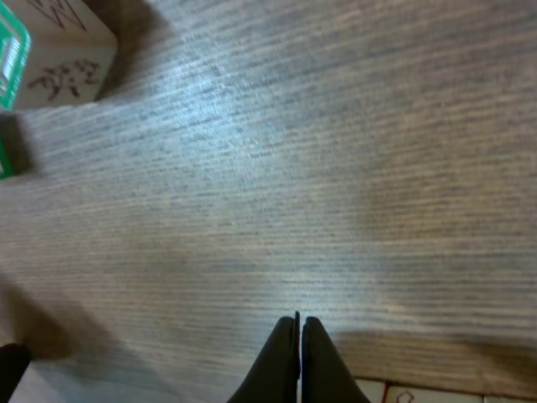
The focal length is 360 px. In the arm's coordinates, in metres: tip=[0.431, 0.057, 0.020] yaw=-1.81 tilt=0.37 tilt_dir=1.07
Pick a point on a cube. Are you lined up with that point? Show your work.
Cube: at (36, 45)
Spot straight below the gripper: (331, 277)
Offset right in the image ~ -0.080 m
Offset up in the image ~ 0.072 m
Image right, in the arm's axes = (cos(yaw), sin(yaw)) = (cos(-1.81), sin(-1.81)) = (-0.237, -0.972)
Image up, in the arm's axes = (-sin(yaw), cos(yaw)) = (0.972, -0.237)
Move = offset right * image right + offset up * image up = -0.080 * (-0.237, -0.972) + 0.072 * (0.972, -0.237) = (0.089, 0.061) m
Goal = tip + move = (0.431, 0.057) + (0.089, 0.061) = (0.520, 0.118) m
Length of the move = sqrt(0.089**2 + 0.061**2) = 0.108 m
Lined up (within 0.02 m)? 0.108 >= 0.02, so no
